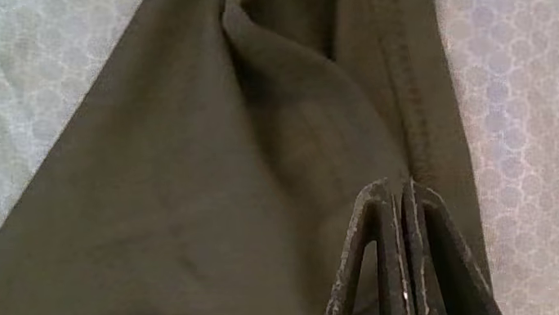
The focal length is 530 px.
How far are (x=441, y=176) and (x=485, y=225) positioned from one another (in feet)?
0.086

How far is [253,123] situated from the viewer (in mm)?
169

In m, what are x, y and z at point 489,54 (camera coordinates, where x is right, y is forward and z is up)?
(0.071, 0.174, 0.035)

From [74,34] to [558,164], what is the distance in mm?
168

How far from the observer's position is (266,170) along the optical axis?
6.47 inches

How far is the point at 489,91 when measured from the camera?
0.565 ft

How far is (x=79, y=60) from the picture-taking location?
0.619 ft

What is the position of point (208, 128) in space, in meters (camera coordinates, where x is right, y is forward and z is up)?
(-0.021, 0.169, 0.008)

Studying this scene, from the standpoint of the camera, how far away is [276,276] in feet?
0.512

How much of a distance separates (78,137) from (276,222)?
6.6 centimetres

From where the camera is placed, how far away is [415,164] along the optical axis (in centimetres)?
15.8

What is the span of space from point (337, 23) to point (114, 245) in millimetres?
97

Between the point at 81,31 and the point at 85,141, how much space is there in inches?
1.67

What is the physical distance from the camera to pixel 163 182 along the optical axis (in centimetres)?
16.9

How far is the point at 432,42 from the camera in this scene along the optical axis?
0.551 ft

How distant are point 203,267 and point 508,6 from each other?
0.435 ft

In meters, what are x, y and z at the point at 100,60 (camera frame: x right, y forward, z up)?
(-0.059, 0.188, 0.032)

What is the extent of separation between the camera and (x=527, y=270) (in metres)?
0.164
